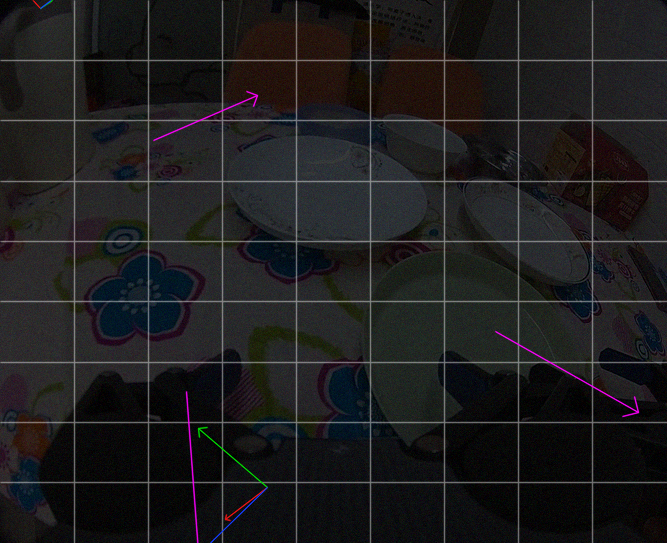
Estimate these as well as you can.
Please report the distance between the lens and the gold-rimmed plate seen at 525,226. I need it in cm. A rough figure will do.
34 cm

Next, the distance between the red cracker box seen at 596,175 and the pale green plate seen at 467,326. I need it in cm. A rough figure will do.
49 cm

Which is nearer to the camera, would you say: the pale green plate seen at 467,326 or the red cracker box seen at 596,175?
the pale green plate

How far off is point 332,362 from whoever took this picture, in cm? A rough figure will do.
18 cm

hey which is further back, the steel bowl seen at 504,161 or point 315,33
point 315,33

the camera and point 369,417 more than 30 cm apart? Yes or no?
no

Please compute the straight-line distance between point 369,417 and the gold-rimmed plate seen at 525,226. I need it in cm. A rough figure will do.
32 cm

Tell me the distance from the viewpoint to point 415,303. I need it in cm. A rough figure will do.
22 cm

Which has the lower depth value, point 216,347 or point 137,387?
point 137,387

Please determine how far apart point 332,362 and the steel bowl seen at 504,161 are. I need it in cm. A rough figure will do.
43 cm

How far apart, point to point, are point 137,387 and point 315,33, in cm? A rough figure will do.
96 cm

